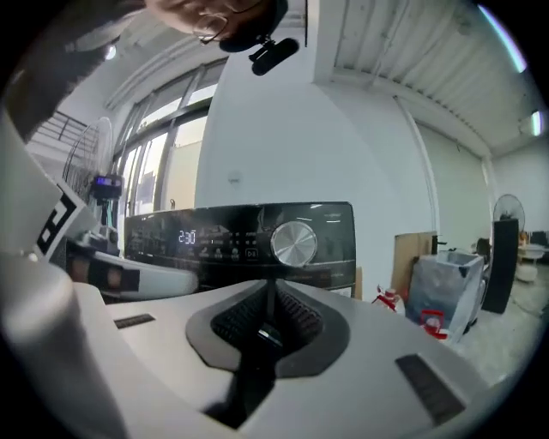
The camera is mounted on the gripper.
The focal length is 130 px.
(1) Hey, which is nearer the camera, the point at column 211, row 144 or the point at column 348, row 192?
Solution: point at column 348, row 192
(2) Assess if the point at column 342, row 286 is at a larger distance from the camera than the point at column 285, row 140. Write 1 for yes and 0 for no.
Solution: 0
(3) From the camera, how far is the point at column 250, row 143, in centimeters? Roughly is fine. Just the number.
Solution: 104
